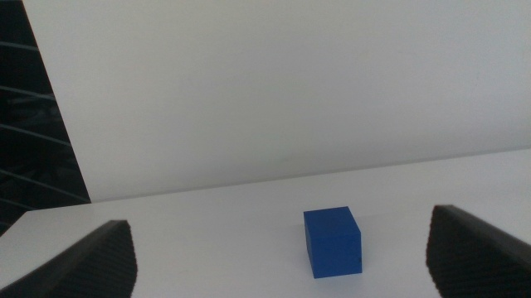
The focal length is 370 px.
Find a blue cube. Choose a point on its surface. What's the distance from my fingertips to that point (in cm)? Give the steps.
Where the fingertips would meet: at (281, 240), depth: about 11.9 cm
Blue cube: at (333, 230), depth: about 37.4 cm
Ahead = object depth - fingertip depth = 37.4 - 11.9 = 25.5 cm
Right of the fingertips: about 5.9 cm
Down from the fingertips: about 5.1 cm
Total distance = sqrt(ahead^2 + right^2 + down^2) = sqrt(25.5^2 + 5.9^2 + 5.1^2) = 26.7 cm
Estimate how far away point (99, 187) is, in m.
0.633
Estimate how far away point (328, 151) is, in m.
0.634
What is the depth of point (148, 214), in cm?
55.1
